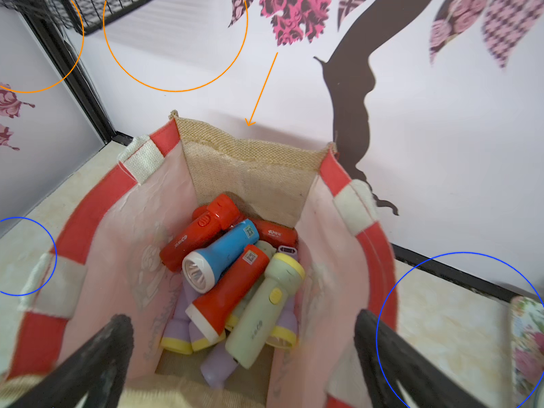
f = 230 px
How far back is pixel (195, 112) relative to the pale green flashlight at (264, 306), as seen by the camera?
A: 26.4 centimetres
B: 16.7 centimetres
B: 16.7 centimetres
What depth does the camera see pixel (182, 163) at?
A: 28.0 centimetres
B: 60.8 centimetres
A: 28.0 centimetres
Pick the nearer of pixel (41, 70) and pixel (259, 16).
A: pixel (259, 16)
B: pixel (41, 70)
A: pixel (259, 16)
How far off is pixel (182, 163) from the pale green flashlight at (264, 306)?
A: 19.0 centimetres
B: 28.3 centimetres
A: 19.0 centimetres
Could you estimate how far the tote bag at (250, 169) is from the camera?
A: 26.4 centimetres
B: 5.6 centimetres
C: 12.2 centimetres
A: 26.4 centimetres
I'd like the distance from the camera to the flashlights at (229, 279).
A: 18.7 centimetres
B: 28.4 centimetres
B: 28.4 centimetres
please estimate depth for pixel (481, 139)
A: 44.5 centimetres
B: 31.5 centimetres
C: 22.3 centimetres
B: 31.5 centimetres
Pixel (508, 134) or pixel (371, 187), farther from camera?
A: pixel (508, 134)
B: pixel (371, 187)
B: pixel (371, 187)
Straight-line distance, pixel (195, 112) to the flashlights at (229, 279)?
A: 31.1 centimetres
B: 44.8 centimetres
A: 31.1 centimetres
